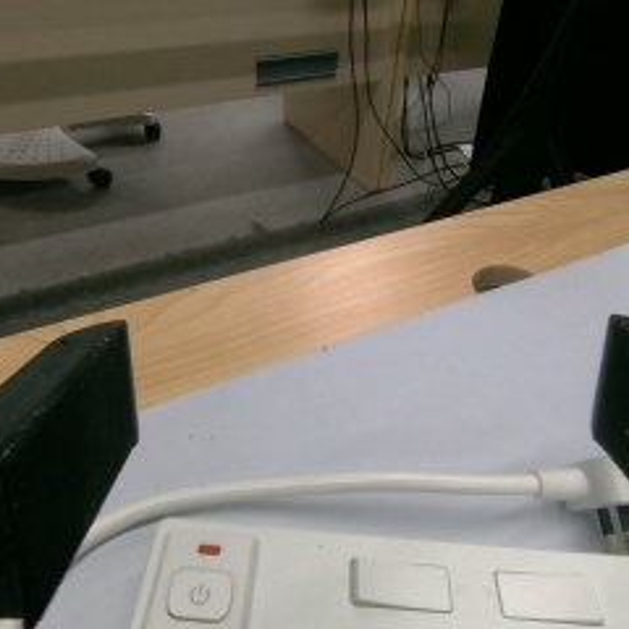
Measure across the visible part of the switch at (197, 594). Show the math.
True size ≈ 1.8 cm
Opposite edges: (170, 592), (232, 597)
Apparent size = √((232 - 170)² + (597 - 592)²) = 62 px
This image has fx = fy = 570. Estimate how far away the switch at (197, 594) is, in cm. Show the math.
Distance = focal length × true size / apparent size = 570 × 1.8 / 62 = 16.5 cm
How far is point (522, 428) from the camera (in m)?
0.247
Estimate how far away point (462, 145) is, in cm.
180.9
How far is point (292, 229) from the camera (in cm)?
152.9
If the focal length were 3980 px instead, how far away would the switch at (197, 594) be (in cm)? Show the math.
Distance = focal length × true size / apparent size = 3980 × 1.8 / 62 = 115.5 cm
